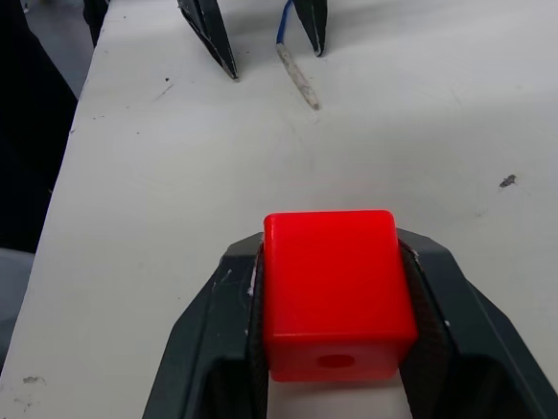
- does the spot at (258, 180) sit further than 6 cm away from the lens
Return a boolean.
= true
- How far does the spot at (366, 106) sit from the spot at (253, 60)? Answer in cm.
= 5.9
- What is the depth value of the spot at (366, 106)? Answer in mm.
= 147
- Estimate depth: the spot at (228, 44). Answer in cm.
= 16.7
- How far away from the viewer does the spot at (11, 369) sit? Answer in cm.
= 10.1
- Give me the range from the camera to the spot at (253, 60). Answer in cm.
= 17.2
